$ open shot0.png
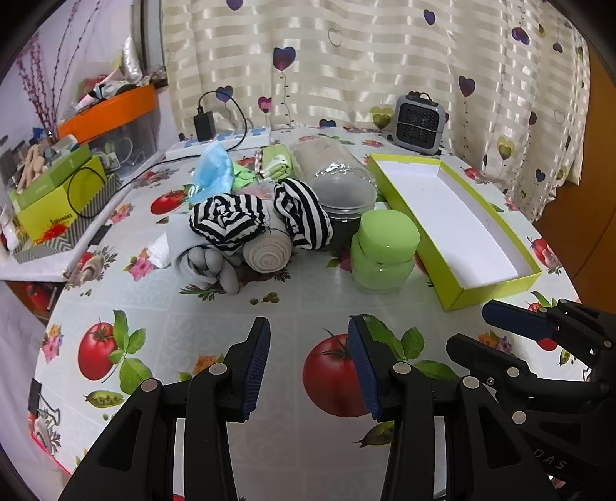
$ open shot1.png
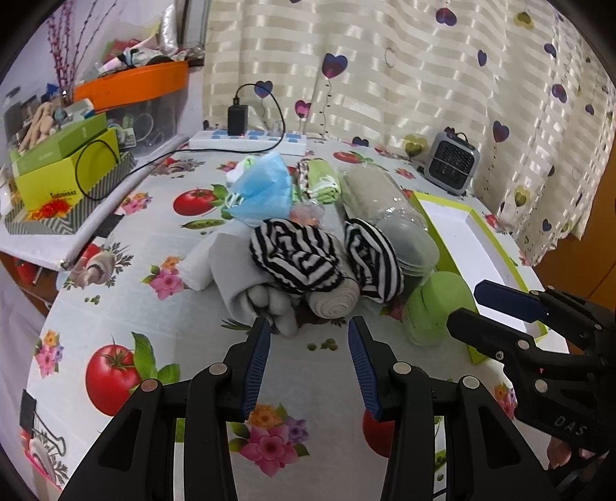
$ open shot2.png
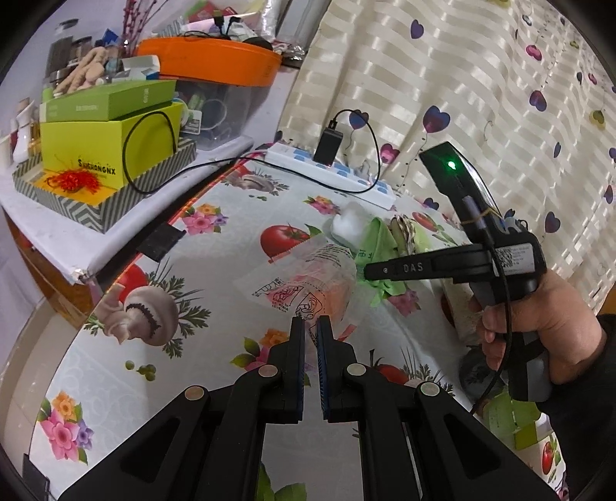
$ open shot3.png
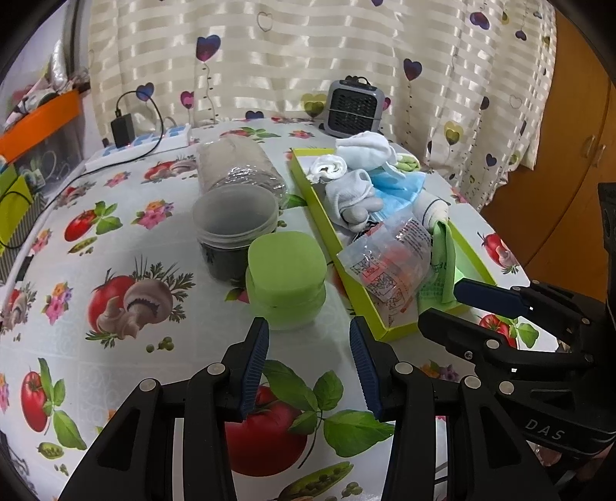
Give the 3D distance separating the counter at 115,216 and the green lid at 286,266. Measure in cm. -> 24.7 centimeters
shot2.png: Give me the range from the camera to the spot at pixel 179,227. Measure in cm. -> 20.4 centimeters
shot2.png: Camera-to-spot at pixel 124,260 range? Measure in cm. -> 18.6 centimeters
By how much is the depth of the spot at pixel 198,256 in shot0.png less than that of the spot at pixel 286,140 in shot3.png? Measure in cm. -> 21.9 centimeters
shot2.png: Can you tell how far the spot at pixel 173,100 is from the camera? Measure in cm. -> 28.1 centimeters
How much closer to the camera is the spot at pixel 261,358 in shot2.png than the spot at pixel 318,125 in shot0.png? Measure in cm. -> 37.0 centimeters
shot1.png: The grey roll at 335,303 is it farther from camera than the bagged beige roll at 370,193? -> Nope
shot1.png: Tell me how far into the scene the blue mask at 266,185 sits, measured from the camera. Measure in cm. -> 21.9 centimeters
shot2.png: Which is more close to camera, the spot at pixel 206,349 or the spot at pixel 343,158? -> The spot at pixel 206,349
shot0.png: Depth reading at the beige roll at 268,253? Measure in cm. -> 17.3 centimeters
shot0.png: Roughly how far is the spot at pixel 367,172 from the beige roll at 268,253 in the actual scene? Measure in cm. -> 14.0 centimeters
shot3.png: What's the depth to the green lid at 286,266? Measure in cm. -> 12.7 centimeters
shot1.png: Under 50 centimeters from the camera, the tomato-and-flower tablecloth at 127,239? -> Yep
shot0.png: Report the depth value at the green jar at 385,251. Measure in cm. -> 15.3 centimeters
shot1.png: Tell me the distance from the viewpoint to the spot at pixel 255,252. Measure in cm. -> 15.6 centimeters
